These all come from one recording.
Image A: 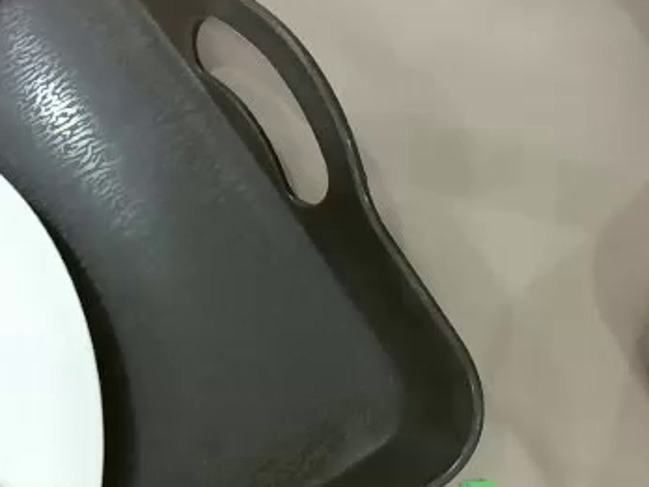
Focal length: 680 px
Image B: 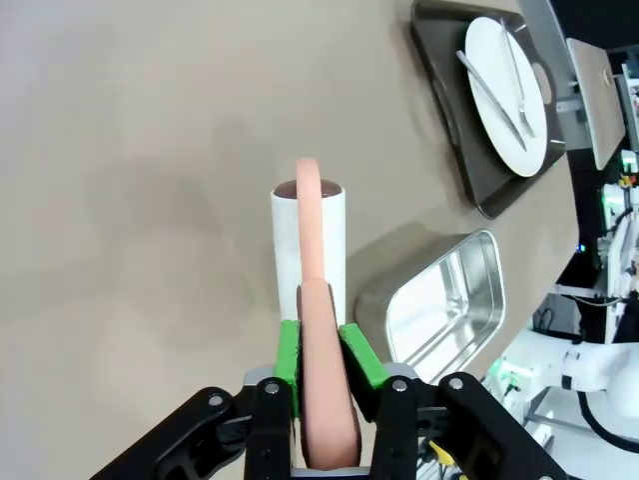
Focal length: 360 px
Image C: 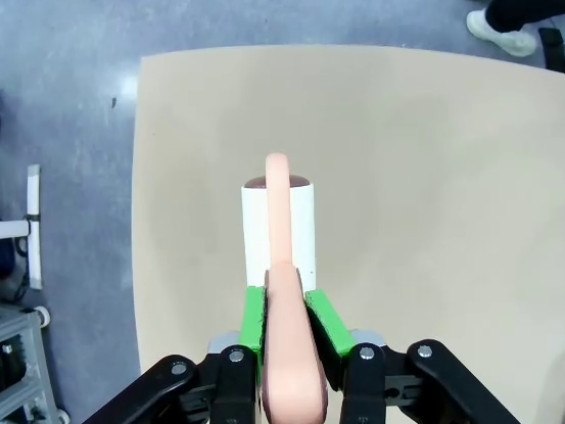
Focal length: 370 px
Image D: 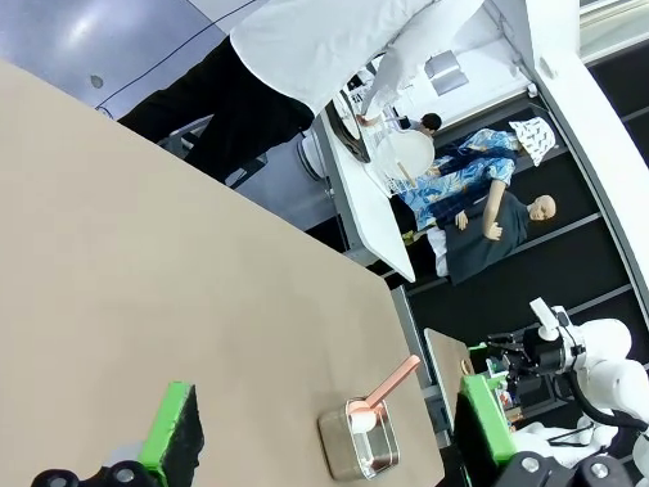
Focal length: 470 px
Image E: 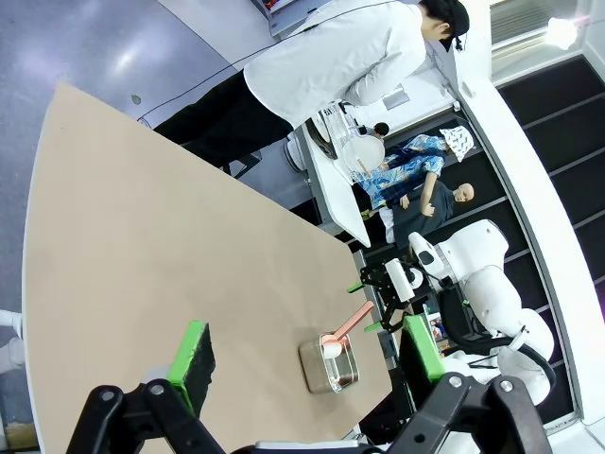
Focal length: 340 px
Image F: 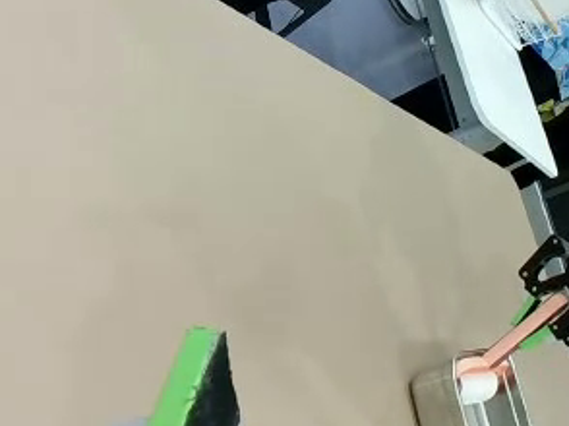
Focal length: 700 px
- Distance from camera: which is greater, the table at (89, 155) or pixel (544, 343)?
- pixel (544, 343)
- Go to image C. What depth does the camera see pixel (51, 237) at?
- 48.4 in
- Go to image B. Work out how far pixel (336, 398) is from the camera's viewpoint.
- 4.4 in
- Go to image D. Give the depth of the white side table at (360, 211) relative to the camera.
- 58.0 in
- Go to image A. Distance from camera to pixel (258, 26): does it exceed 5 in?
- yes
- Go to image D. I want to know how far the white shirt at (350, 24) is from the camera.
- 41.9 in
